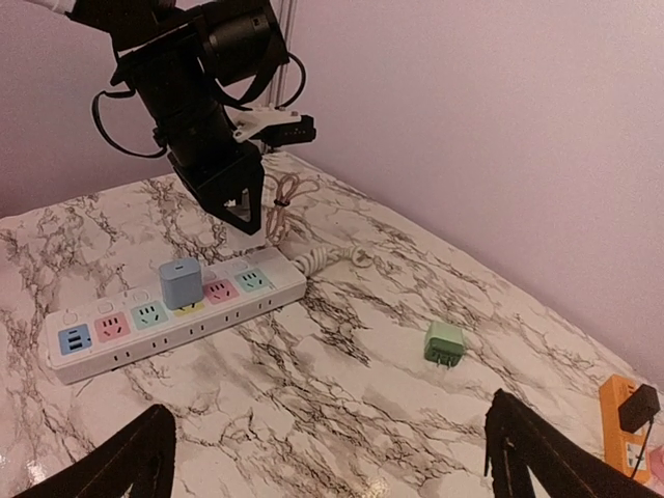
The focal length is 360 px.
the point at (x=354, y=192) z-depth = 0.72 meters
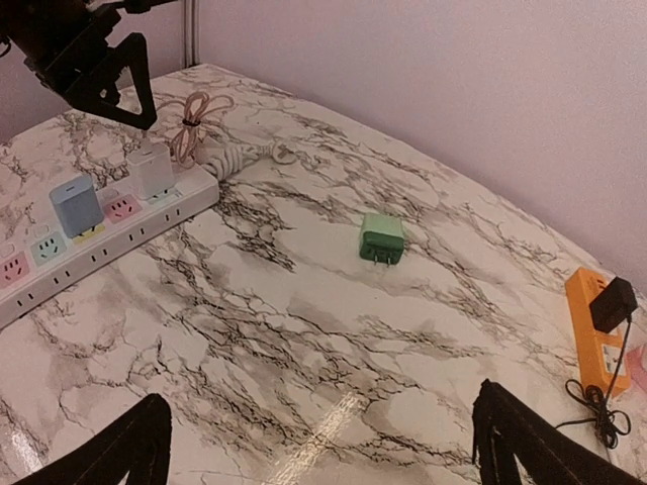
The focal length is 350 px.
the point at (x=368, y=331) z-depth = 0.28 meters
